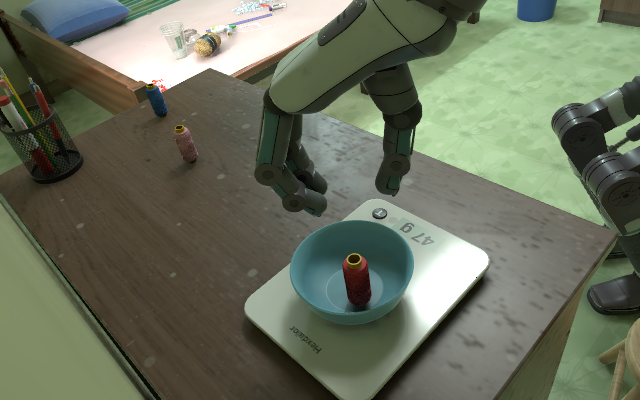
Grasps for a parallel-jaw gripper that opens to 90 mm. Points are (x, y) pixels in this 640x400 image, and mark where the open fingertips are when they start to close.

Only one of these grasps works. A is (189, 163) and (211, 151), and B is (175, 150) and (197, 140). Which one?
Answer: B

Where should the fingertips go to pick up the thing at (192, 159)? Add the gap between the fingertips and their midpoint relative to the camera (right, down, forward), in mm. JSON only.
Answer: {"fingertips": [[171, 150], [200, 140]], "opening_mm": 46, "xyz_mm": [-202, -82, 736]}

